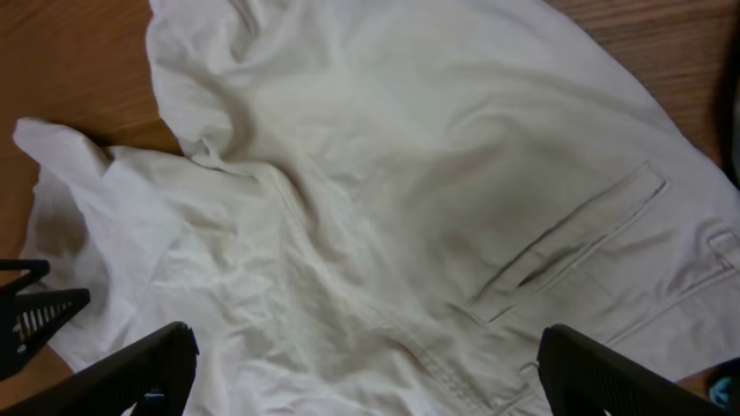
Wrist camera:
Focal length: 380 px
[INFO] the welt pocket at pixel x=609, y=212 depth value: 23.8 centimetres
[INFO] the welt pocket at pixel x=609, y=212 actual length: 14.9 centimetres
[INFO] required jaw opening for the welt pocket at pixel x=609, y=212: 3.0 centimetres
